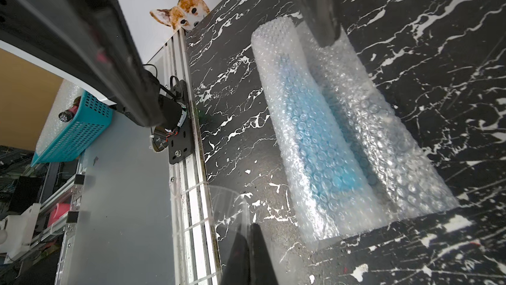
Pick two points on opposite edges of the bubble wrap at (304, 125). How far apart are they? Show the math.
Physical span ≈ 30.2 cm
Edges: (265, 24), (347, 234)
Apparent span = sqrt((347 - 265)^2 + (234 - 24)^2) = 225 px
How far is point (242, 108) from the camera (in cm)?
38.3
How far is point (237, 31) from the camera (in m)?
0.472
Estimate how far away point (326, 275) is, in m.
0.229
